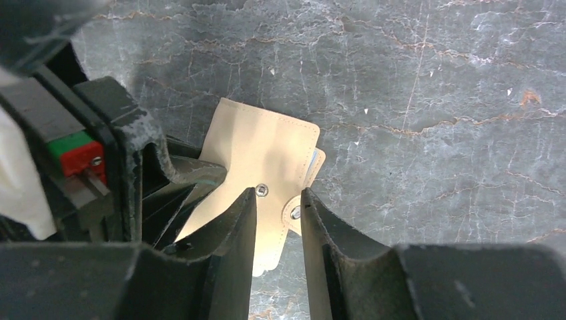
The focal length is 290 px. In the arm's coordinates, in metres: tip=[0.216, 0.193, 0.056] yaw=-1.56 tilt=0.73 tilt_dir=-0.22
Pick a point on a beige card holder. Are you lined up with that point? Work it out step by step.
Beige card holder: pixel (260, 141)
Where the gripper would land, going straight down: (266, 174)
Error right in the picture ≈ -0.004 m
Error up in the picture ≈ 0.022 m
Picture right, in the arm's axes = (cos(yaw), sin(yaw)) = (cos(-1.56), sin(-1.56)) = (0.011, -1.000)
Picture up, in the arm's axes = (-sin(yaw), cos(yaw)) = (1.000, 0.011)
Move = error right × picture right + error up × picture up = -0.004 × (0.011, -1.000) + 0.022 × (1.000, 0.011) = (0.022, 0.004) m
Goal = tip + move = (0.216, 0.193) + (0.022, 0.004) = (0.238, 0.197) m
Distance to move = √(0.022² + 0.004²) = 0.022 m
Lined up (within 0.02 m)? 0.022 ≥ 0.02, so no
